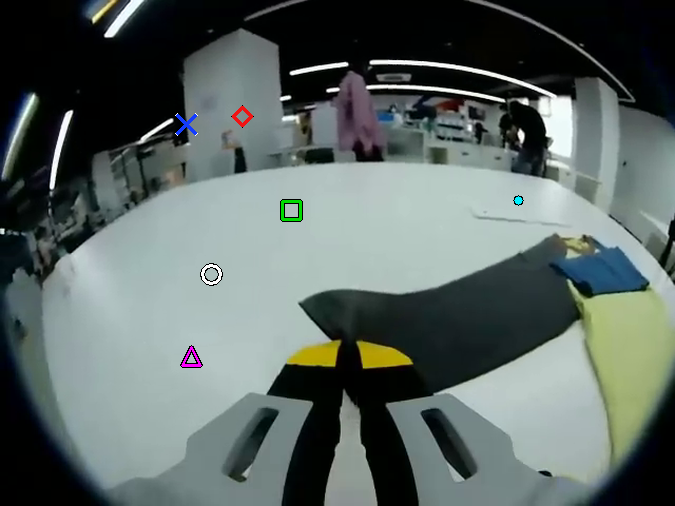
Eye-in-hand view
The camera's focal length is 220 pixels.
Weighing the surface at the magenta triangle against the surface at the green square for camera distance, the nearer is the surface at the magenta triangle.
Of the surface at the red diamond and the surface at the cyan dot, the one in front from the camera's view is the surface at the cyan dot.
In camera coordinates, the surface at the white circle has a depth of 27.0 centimeters.
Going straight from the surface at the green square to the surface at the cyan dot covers 58.4 centimeters.
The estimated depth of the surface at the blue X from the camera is 210.2 centimeters.
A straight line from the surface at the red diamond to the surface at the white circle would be 256.8 centimeters long.
